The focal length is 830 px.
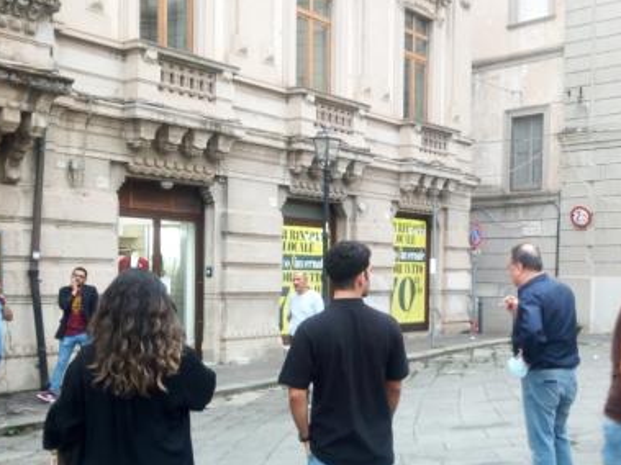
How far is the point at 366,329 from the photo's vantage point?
368 centimetres

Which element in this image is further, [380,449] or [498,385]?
[498,385]

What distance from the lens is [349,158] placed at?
1731cm

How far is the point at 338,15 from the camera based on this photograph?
18.0m

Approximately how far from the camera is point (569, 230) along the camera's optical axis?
22.5 m

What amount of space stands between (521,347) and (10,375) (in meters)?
8.91

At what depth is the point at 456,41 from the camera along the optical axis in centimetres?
2137

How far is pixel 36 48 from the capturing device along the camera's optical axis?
1191 cm

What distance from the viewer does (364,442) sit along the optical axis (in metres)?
3.57

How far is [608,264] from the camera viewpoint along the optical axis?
70.5 feet

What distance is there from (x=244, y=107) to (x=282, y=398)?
600cm

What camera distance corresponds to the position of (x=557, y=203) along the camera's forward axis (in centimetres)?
2364

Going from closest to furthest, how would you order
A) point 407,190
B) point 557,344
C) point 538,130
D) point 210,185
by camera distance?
point 557,344 < point 210,185 < point 407,190 < point 538,130

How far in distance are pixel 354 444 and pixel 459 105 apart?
734 inches

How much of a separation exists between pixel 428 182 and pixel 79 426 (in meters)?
16.9

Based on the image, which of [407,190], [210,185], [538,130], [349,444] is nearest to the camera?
[349,444]

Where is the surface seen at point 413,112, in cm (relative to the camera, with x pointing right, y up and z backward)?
(254, 293, -2037)

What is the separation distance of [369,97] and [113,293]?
51.5ft

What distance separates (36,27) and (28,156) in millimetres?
1772

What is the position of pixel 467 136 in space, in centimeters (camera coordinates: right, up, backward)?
(410, 249, -2149)

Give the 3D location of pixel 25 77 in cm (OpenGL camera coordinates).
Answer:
(-361, 196, -1131)

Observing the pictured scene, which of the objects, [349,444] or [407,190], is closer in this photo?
[349,444]
